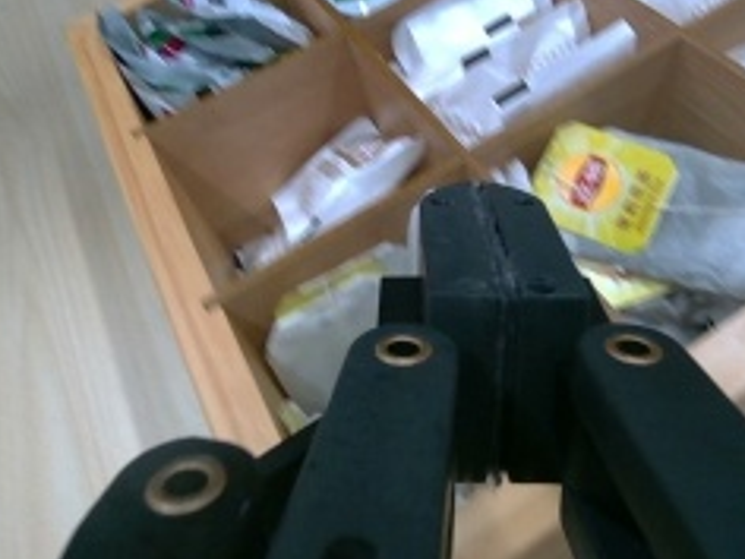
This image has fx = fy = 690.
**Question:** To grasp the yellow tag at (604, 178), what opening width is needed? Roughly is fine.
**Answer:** The yellow tag at (604, 178) measures 0.03 m across.

